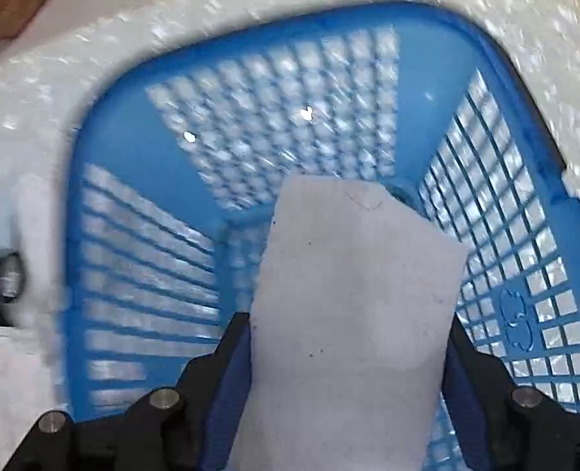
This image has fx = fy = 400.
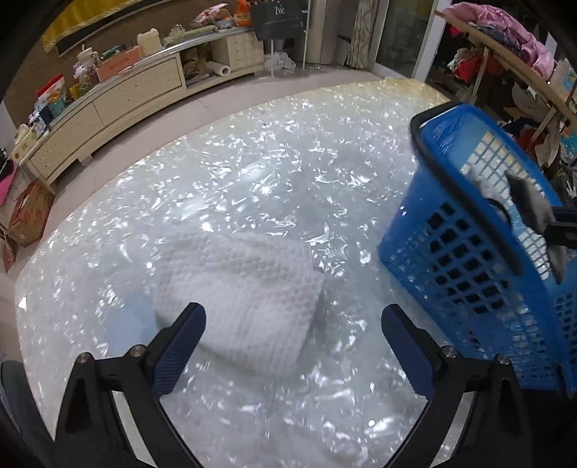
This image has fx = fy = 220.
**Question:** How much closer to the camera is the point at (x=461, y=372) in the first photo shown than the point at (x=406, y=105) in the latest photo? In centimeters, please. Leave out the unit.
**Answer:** 27.5

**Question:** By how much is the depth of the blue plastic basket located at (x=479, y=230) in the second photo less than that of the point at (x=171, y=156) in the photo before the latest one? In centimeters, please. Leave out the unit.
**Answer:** 11.9

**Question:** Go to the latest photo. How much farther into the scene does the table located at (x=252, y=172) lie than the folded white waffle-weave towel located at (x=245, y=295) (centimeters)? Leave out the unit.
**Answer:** 9.9

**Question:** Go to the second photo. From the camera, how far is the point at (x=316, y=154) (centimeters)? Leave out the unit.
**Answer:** 26.0

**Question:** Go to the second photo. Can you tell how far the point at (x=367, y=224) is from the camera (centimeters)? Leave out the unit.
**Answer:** 21.7

